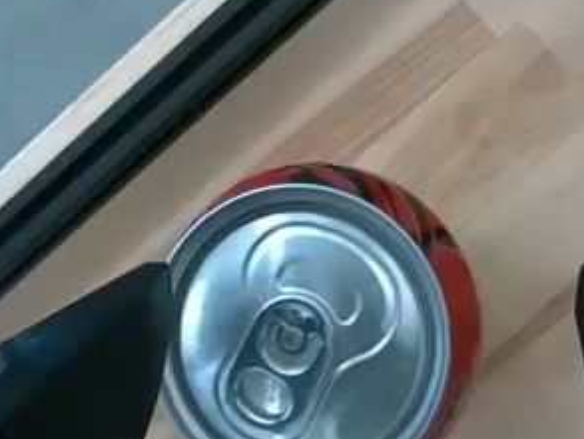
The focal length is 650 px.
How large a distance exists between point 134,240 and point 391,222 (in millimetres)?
167

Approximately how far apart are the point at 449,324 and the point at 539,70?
149 millimetres

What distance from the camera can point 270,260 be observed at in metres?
0.12

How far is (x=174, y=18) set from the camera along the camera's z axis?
0.25m

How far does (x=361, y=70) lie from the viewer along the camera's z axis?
239mm

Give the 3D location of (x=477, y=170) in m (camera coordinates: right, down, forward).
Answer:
(0.066, -0.018, 0.228)

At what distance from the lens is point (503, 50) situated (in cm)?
22.7

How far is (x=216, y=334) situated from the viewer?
117 mm

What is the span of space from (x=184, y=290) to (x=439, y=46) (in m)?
0.15

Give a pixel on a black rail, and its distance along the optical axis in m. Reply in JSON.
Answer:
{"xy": [162, 74], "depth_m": 0.241}

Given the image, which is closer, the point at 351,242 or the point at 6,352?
the point at 6,352

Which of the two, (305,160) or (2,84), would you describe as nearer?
(305,160)

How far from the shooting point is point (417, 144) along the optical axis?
233 millimetres

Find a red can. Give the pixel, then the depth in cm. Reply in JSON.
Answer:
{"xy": [301, 344], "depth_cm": 11.3}

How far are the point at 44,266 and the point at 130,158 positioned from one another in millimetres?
59

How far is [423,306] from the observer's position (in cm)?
10.8

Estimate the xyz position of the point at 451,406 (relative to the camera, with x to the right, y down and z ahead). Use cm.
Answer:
(2.8, 3.2, 11.4)

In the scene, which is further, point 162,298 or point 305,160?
point 305,160

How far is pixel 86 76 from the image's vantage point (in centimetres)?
118.6
